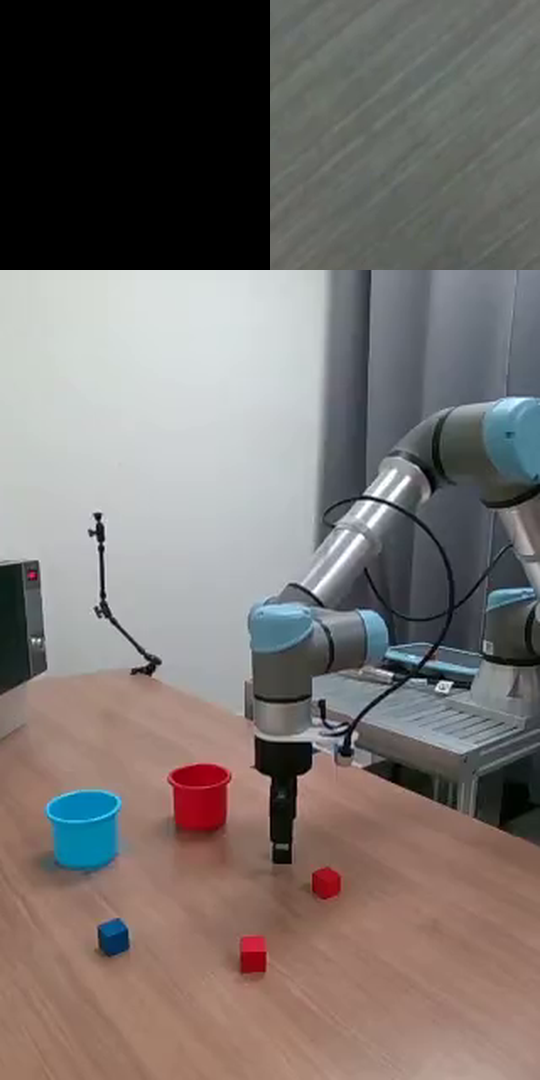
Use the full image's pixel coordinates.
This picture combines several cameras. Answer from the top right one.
The photo places the surface at (387, 7) at a depth of 160 mm.
The estimated depth of the surface at (416, 4) from the camera is 161 mm.
The camera depth at the surface at (414, 212) is 168 mm.
The distance from the camera to the surface at (369, 99) is 163 mm.
